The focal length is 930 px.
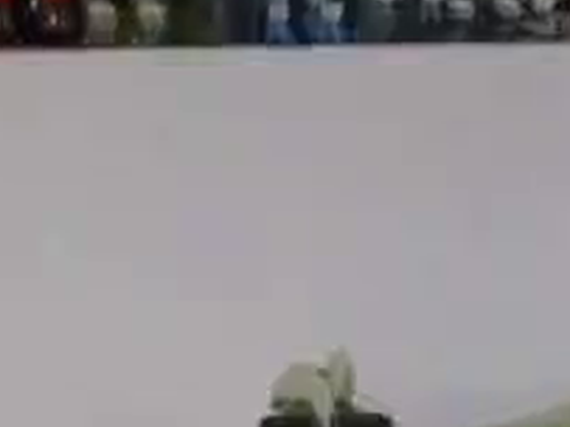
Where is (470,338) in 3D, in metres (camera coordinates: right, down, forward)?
(0.068, 0.046, 0.343)

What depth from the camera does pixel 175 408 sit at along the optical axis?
0.294m

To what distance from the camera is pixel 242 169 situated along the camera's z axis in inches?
17.28

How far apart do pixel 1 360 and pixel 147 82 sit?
242 millimetres

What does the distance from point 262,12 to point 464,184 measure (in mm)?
848

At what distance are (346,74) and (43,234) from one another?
0.244 m

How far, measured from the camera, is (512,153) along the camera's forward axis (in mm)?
486

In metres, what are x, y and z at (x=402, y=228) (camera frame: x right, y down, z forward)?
(0.051, 0.007, 0.408)

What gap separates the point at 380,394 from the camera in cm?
30.9

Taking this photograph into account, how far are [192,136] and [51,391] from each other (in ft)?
0.640

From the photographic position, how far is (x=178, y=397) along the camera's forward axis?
0.299 m

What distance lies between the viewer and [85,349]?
314 mm

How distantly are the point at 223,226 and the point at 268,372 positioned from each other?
0.315 ft

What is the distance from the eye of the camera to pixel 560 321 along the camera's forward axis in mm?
358

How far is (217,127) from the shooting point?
1.559 feet

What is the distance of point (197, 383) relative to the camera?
30.5 centimetres

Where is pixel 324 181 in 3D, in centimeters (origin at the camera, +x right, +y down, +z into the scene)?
(1.8, -1.5, 43.6)
